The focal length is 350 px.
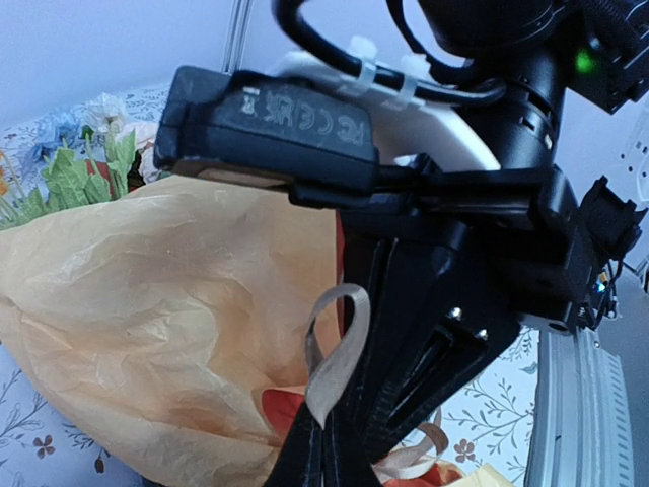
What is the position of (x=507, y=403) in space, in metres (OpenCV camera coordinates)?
(0.149, 0.132, 0.228)

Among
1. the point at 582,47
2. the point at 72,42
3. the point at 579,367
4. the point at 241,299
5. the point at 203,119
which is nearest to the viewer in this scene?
the point at 203,119

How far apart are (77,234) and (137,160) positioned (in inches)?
6.25

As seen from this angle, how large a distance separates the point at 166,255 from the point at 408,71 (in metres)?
0.15

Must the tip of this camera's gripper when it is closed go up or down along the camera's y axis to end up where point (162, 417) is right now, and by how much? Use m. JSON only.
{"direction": "down", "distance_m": 0.031}

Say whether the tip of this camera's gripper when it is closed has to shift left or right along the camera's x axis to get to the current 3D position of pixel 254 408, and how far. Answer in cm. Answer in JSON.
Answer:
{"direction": "left", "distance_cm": 3.0}

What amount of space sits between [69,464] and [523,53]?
29.7 cm

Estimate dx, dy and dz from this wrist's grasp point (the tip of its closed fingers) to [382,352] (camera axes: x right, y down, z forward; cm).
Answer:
(1.8, -1.7, 0.8)

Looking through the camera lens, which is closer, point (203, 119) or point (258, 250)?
point (203, 119)

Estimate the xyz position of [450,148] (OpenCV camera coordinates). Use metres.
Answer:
(0.038, -0.027, 0.095)

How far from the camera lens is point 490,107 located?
0.387ft

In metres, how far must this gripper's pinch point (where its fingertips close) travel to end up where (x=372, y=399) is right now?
0.02

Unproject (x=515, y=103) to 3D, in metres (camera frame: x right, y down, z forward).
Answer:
(0.076, -0.053, 0.114)

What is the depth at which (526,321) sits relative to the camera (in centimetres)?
11.0

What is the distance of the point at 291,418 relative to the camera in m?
0.14

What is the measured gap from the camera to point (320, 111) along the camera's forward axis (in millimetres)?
72

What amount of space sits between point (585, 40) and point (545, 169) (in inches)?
3.92

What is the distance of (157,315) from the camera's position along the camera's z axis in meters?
0.15

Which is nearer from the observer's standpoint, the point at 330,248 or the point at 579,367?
the point at 330,248

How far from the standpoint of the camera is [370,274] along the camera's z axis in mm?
113

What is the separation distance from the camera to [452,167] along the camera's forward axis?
0.10 metres

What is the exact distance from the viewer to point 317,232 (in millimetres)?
187

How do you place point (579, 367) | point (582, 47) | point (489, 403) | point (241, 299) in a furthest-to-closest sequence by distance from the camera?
1. point (579, 367)
2. point (489, 403)
3. point (241, 299)
4. point (582, 47)

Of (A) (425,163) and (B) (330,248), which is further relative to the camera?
(B) (330,248)

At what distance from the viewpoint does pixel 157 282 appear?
15.8cm

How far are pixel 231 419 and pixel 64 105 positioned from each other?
1.850ft

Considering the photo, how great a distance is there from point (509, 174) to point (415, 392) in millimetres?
80
